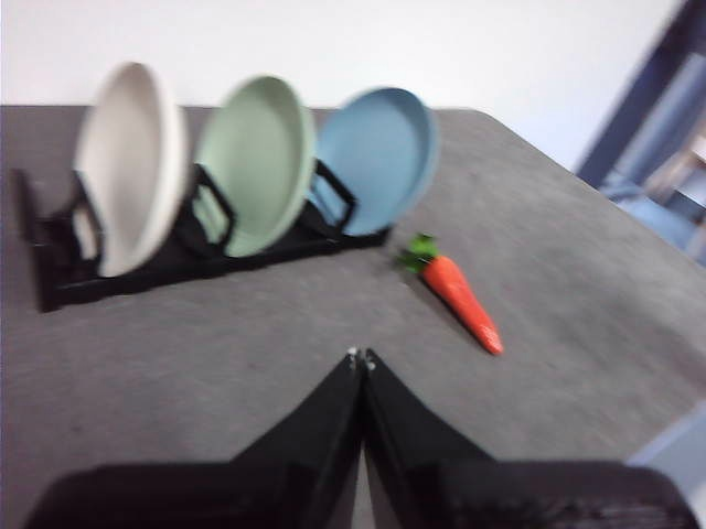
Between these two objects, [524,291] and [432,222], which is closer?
[524,291]

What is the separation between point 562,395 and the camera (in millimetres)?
558

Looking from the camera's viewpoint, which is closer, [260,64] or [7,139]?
[7,139]

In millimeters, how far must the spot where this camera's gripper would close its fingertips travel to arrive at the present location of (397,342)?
420

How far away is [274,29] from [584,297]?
2.124 feet

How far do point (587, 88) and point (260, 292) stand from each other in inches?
49.10

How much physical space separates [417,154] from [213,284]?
0.286 metres

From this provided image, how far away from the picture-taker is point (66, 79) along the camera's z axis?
2.356 feet

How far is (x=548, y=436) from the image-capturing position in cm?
50.7

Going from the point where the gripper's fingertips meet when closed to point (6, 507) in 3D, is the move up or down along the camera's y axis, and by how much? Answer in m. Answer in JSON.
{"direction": "down", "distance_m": 0.136}

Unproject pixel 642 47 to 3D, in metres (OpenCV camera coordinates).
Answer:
(0.789, -0.611, 1.410)

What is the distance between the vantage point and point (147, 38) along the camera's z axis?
74.1 centimetres

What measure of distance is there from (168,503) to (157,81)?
0.431 metres

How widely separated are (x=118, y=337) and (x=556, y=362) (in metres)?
0.476

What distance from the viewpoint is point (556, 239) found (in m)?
0.824

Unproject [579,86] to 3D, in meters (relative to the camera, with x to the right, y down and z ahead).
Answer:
(0.600, -0.492, 1.383)

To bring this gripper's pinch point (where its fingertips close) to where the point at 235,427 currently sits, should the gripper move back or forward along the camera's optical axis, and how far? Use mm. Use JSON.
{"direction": "forward", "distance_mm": 292}

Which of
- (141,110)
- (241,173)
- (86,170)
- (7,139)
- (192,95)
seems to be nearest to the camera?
(141,110)

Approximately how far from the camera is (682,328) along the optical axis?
724 mm

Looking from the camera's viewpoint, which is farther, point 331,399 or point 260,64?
point 260,64

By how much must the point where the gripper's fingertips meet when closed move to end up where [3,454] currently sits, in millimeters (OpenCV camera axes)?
(-256, 109, 225)

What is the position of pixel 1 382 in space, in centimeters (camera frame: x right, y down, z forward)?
(-28.4, 9.3, 39.6)

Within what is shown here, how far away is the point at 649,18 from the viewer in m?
1.337

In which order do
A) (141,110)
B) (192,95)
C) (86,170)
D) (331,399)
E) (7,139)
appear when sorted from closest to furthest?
(331,399) < (141,110) < (86,170) < (7,139) < (192,95)

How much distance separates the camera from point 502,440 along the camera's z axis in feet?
1.603

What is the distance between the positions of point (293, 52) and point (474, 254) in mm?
483

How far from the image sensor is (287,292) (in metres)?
0.561
